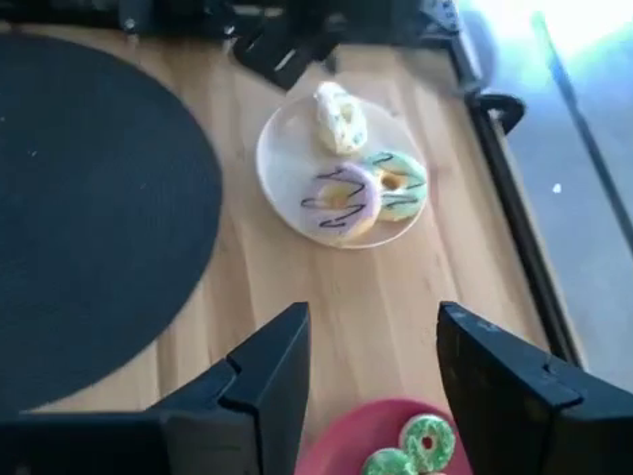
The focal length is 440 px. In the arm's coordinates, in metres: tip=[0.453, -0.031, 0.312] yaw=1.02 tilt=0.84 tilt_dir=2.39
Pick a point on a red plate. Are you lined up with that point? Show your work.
Red plate: pixel (340, 439)
Going straight down, the gripper lands at: (268, 420)
Error right in the image: about 0.065 m
Error up in the image: about -0.014 m
Image right, in the arm's axes = (cos(yaw), sin(yaw)) = (cos(1.02), sin(1.02)) = (0.523, 0.852)
Image up, in the arm's axes = (-sin(yaw), cos(yaw)) = (-0.852, 0.523)
Move = error right * image right + error up * image up = 0.065 * (0.523, 0.852) + (-0.014) * (-0.852, 0.523) = (0.046, 0.048) m
New position = tip + move = (0.453, -0.031) + (0.046, 0.048) = (0.499, 0.017) m
Distance to move = sqrt(0.046^2 + 0.048^2) = 0.066 m
Lined up (within 0.02 m)? 0.066 >= 0.02, so no
